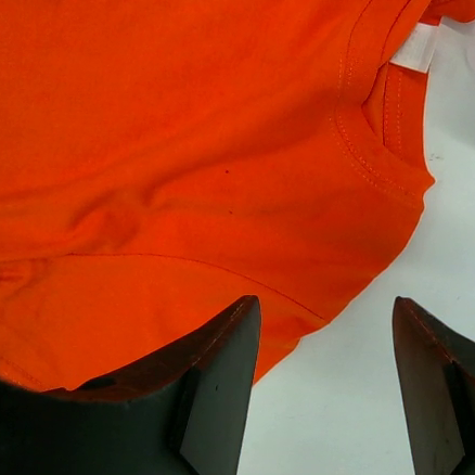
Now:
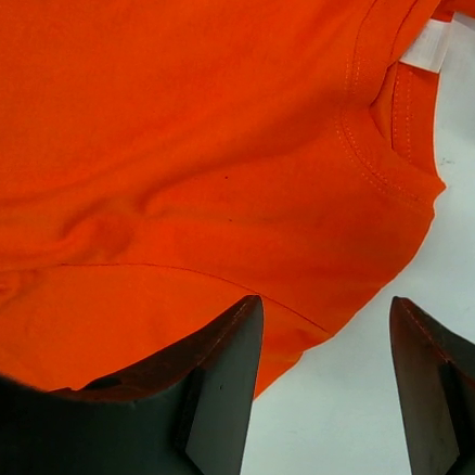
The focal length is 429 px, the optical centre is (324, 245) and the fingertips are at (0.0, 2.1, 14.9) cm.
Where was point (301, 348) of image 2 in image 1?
[298, 334]
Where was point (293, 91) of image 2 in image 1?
[290, 90]
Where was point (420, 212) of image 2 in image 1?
[410, 205]
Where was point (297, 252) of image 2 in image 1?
[294, 243]
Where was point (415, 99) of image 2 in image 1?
[405, 98]
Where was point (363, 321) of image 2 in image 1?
[358, 309]
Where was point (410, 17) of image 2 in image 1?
[399, 21]
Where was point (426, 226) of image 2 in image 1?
[416, 218]
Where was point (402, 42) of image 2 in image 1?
[392, 45]
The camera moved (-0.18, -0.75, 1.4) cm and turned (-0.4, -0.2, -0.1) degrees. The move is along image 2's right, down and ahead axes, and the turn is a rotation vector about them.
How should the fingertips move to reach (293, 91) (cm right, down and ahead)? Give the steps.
Same point in image 1: (290, 90)
Lens distortion: small
With the camera's turn undone = (290, 90) rotated by (0.4, 0.2, 0.1) degrees = (292, 87)
Shift in y = 87 - 91 = -4 px, too small to triangulate
Depth by eye ≈ 23.3 cm
Right of the camera = (x - centre x) × depth / focal length = (293 - 324) × 23.3 / 429 = -1.7 cm
Down from the camera = (y - centre y) × depth / focal length = (91 - 245) × 23.3 / 429 = -8.4 cm
Offset = (right, down, depth) - fingertips = (-1.7, -8.4, 23.3) - (0.0, 2.1, 14.9) = (-1.7, -10.5, 8.4) cm
Between the fingers? no
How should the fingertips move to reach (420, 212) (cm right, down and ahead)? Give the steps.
Same point in image 1: (410, 205)
Lens distortion: small, but the shift is too small to rely on once the turn is undone
Depth by eye ≈ 26.0 cm
Right of the camera = (x - centre x) × depth / focal length = (420 - 324) × 26.0 / 429 = 5.8 cm
Down from the camera = (y - centre y) × depth / focal length = (212 - 245) × 26.0 / 429 = -2.0 cm
Offset = (right, down, depth) - fingertips = (5.8, -2.0, 26.0) - (0.0, 2.1, 14.9) = (5.8, -4.1, 11.1) cm
Between the fingers? no
